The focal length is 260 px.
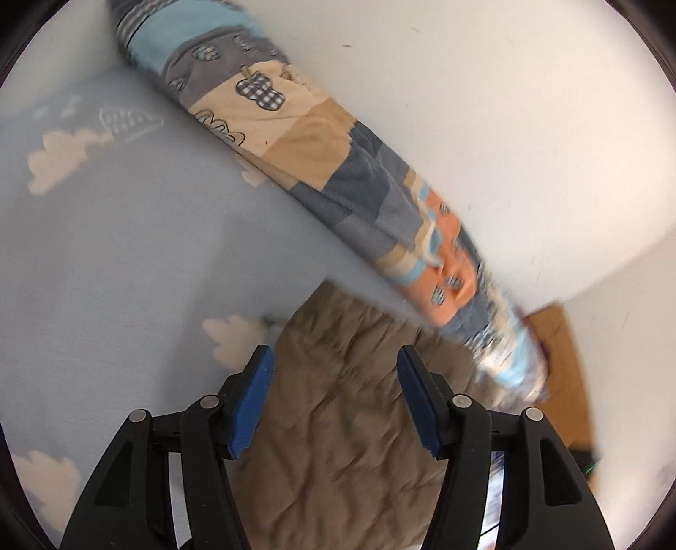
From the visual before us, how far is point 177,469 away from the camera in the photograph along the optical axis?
0.158 metres

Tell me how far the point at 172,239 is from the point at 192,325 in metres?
0.107

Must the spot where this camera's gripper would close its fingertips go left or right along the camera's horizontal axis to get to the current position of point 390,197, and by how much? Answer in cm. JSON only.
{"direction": "right", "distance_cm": 10.1}

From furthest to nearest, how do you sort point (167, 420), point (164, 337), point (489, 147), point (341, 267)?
1. point (489, 147)
2. point (341, 267)
3. point (164, 337)
4. point (167, 420)

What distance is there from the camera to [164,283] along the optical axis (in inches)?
9.32

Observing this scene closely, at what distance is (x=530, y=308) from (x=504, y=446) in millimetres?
1503

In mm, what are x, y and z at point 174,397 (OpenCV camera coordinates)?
(-155, 109, 195)

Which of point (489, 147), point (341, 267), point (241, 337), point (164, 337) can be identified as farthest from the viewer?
point (489, 147)

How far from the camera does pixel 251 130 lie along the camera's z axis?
35.0cm

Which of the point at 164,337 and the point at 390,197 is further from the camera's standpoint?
the point at 390,197

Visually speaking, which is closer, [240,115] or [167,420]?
[167,420]

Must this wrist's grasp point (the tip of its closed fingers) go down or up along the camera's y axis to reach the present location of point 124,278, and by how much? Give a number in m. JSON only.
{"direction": "up", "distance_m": 0.038}

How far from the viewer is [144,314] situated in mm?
207

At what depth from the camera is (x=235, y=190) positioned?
368 millimetres

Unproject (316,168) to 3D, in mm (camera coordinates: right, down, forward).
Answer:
(-38, -190, 410)

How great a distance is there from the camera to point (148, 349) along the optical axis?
0.644 feet

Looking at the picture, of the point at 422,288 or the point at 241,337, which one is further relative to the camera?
the point at 422,288

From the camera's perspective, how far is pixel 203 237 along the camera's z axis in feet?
0.975

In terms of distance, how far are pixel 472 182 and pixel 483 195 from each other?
0.216 feet

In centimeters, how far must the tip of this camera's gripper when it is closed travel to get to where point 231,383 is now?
6.0

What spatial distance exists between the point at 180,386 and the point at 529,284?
138.9cm

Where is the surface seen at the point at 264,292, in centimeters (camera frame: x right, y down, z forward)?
(-9.7, 1.4, 33.1)

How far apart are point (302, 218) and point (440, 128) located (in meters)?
0.580

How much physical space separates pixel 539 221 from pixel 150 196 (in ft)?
3.930

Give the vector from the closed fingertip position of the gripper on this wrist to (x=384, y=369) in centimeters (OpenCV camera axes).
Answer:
(5.0, 6.1, 14.1)

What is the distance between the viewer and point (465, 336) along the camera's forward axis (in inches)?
25.37

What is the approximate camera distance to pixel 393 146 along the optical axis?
0.758 meters
